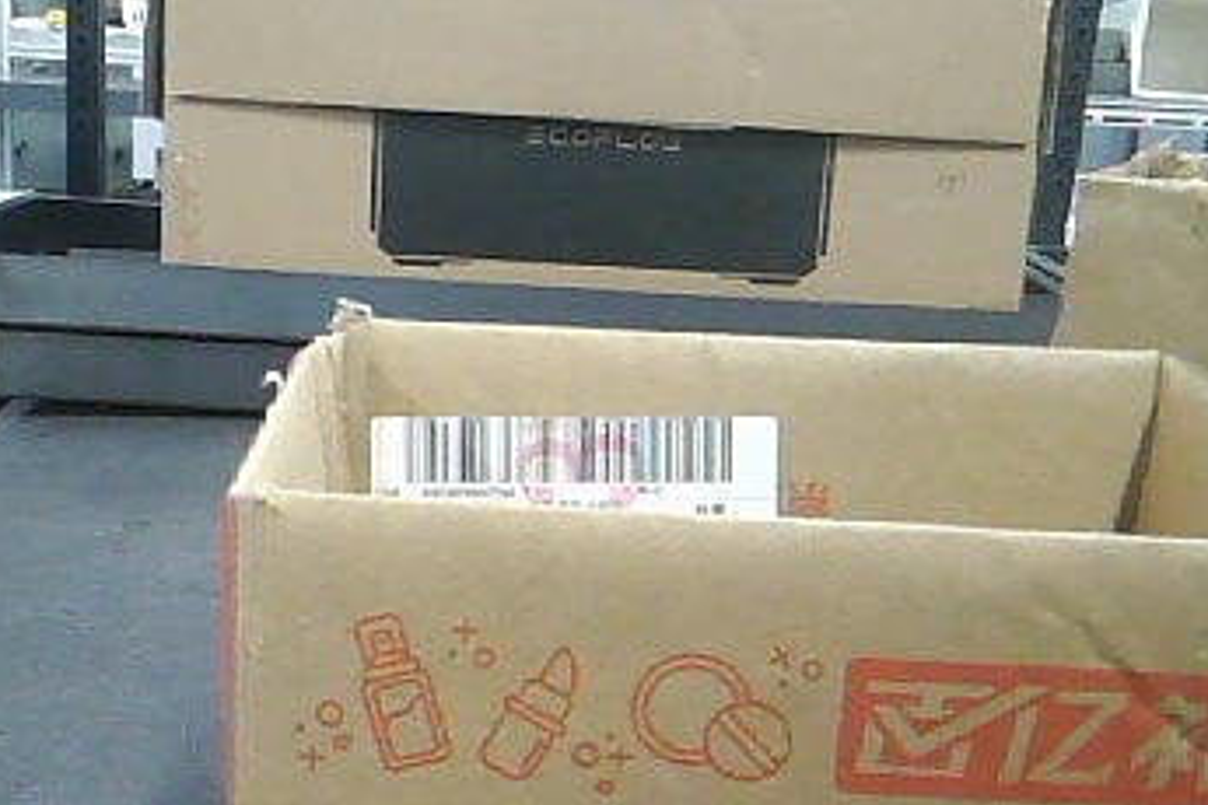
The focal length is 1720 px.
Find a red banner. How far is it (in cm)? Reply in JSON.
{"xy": [1136, 743], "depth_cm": 26.8}
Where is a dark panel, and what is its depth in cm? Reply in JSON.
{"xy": [600, 190], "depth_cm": 91.3}
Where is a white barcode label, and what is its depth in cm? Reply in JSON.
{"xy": [575, 460], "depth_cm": 41.8}
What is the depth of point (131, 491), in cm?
78.4
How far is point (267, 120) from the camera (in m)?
0.901
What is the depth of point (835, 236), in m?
0.924
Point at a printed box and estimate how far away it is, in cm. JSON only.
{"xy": [877, 764], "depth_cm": 27.0}
